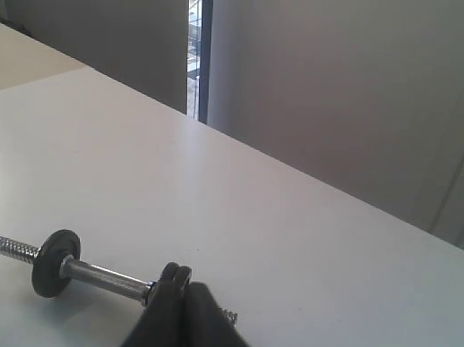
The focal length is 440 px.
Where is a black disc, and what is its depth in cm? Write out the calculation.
Pixel: (63, 243)
Edges: (42, 295), (68, 229)
Span in pixels = sqrt((68 - 42)^2 + (295 - 229)^2) = 71 px
Physical span ≈ 9.0 cm
Distance = focal length * physical span / span in pixels = 440 * 9.0 / 71 = 55.8 cm
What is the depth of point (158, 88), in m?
1.911
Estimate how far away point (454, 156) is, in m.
1.148
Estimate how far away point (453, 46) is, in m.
1.052
